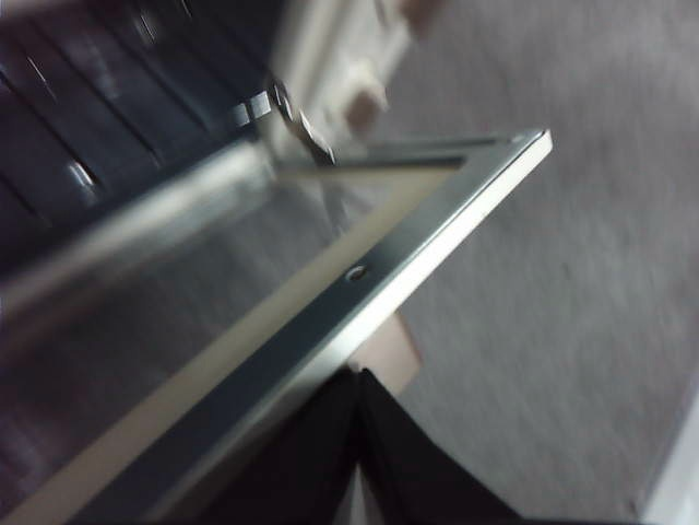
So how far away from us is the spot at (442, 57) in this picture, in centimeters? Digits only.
41.7

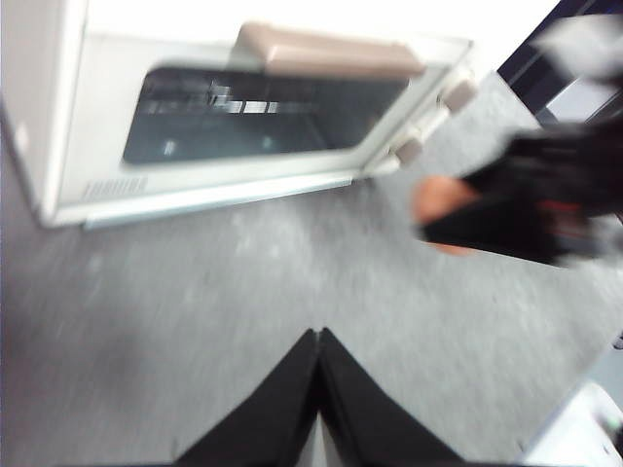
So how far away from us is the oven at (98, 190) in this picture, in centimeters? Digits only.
28.4

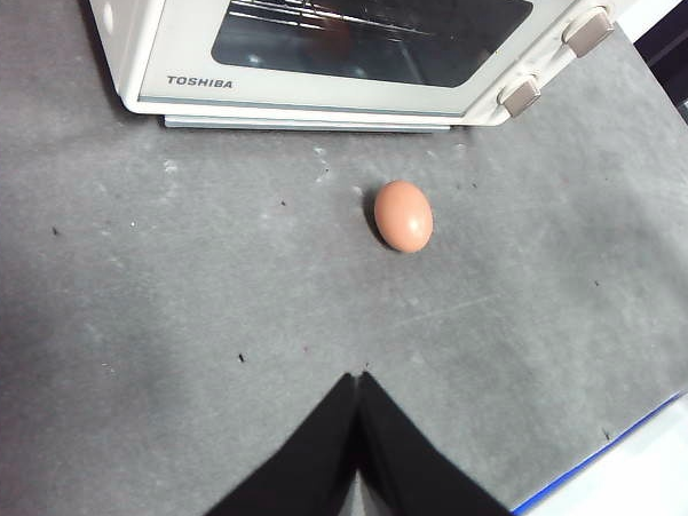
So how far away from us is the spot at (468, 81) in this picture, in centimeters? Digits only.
43.8

